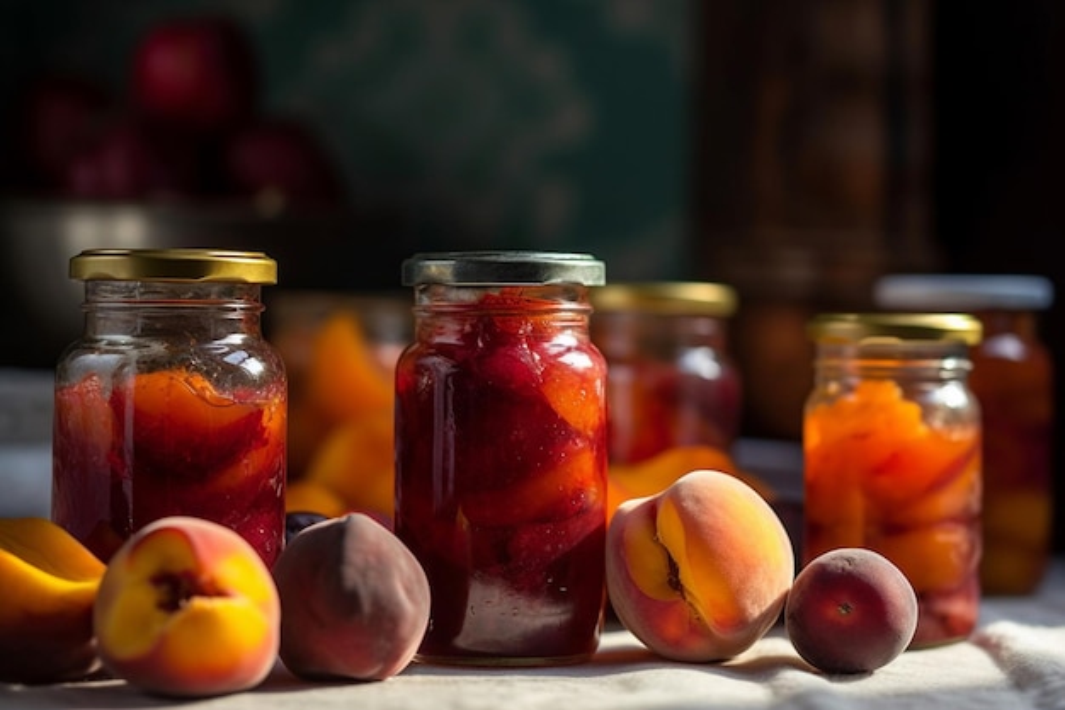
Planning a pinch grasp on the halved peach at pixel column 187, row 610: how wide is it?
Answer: 62 millimetres
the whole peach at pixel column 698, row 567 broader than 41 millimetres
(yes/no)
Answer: yes
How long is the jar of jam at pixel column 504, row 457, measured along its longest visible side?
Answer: 149 millimetres
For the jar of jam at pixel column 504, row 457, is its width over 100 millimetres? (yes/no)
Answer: no
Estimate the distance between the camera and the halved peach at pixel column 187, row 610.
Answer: 798 millimetres
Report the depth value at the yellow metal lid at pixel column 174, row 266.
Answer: 861 millimetres
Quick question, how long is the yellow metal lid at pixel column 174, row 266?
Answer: 73 millimetres
